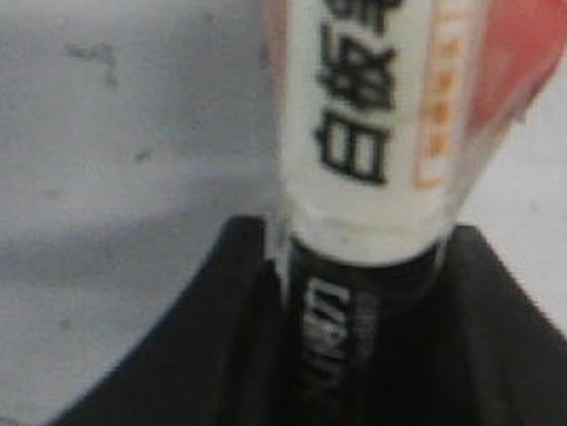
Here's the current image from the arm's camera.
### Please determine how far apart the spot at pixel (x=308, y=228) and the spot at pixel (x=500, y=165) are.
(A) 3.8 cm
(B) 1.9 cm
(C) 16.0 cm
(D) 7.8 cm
A

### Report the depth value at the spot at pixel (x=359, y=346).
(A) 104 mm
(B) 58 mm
A

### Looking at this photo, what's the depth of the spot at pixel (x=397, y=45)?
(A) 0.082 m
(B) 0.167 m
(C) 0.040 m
A

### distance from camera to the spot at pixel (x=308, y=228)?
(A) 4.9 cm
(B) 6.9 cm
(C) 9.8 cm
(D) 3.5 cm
C

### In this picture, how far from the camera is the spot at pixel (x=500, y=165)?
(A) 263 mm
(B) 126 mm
B

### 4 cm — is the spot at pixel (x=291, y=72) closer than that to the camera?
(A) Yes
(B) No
B

